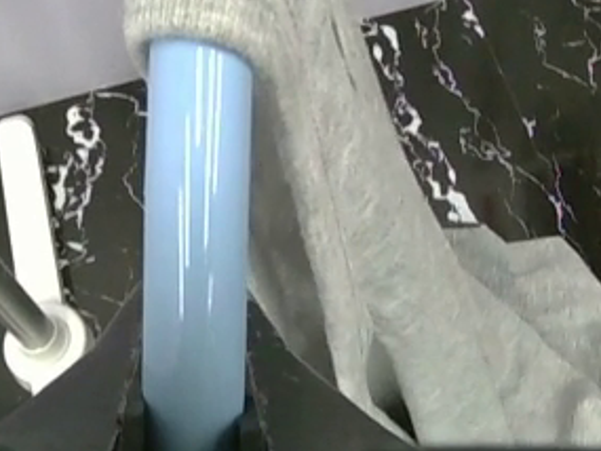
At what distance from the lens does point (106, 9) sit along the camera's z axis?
1.891ft

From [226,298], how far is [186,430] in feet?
0.05

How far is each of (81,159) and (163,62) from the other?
0.56 m

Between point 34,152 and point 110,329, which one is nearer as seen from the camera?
point 110,329

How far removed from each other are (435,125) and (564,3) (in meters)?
0.15

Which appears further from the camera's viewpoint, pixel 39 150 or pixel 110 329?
pixel 39 150

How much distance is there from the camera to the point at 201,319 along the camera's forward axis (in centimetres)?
9.1

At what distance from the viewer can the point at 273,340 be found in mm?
114

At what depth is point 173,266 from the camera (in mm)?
91

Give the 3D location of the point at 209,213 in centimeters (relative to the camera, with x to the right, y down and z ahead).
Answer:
(-1.0, -0.1, 9.2)

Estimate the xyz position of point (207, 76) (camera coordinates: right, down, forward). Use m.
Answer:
(-0.011, -0.017, 0.093)

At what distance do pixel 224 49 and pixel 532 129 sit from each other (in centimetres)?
54.9

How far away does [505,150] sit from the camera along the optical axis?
60.6 cm

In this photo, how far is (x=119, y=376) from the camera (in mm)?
98

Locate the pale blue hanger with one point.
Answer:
[199,173]

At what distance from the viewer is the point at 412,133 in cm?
61.7

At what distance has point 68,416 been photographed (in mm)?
85
